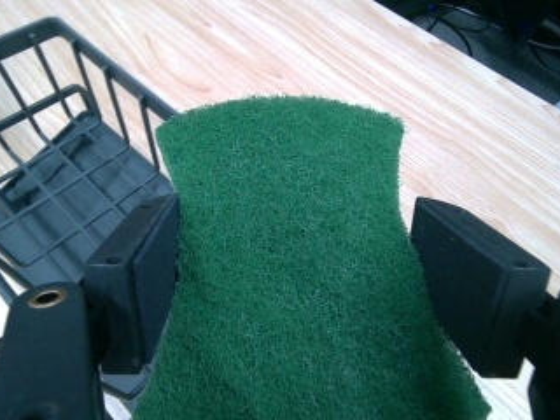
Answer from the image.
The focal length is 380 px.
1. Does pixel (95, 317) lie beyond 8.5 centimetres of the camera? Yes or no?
No.
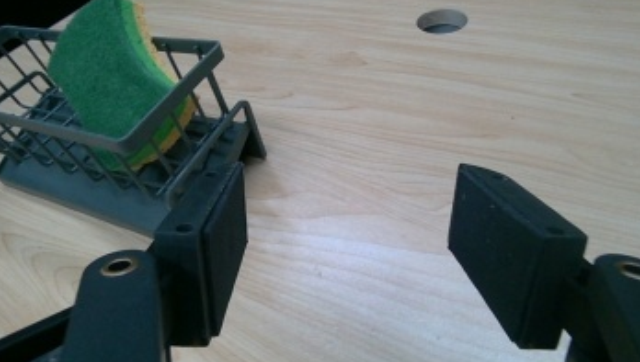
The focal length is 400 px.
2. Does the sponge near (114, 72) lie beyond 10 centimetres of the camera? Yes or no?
Yes.
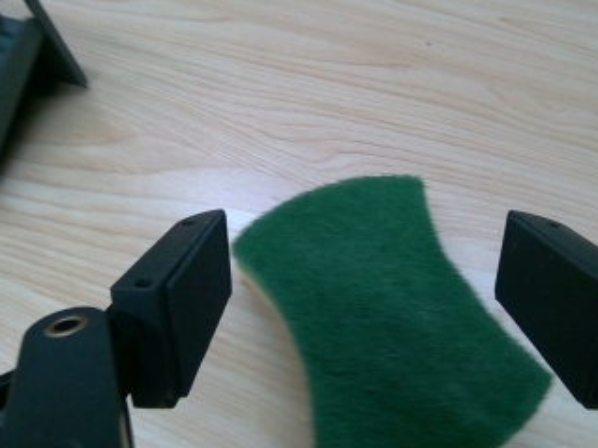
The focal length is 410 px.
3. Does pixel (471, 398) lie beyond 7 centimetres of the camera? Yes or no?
Yes.
